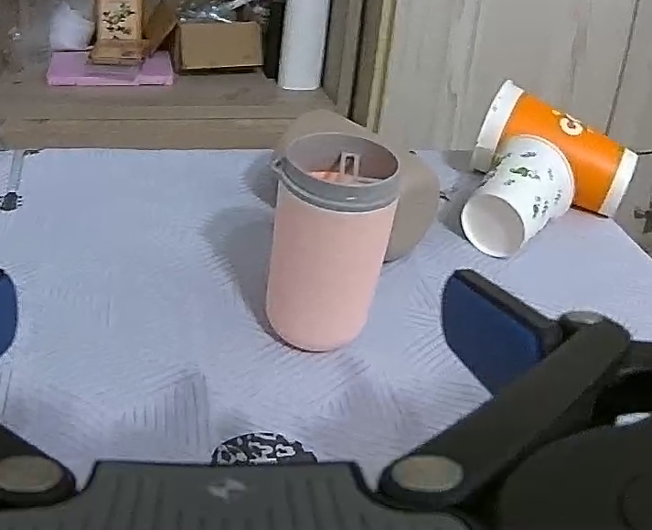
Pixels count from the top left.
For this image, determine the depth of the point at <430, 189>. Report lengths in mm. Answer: roughly 456mm
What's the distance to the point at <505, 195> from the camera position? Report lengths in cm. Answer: roughly 47.0cm
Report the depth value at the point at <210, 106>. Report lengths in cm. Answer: roughly 85.6cm
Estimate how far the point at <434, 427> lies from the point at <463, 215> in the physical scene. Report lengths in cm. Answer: roughly 19.1cm
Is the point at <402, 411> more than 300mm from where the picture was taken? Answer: yes
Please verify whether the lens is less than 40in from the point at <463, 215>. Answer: yes
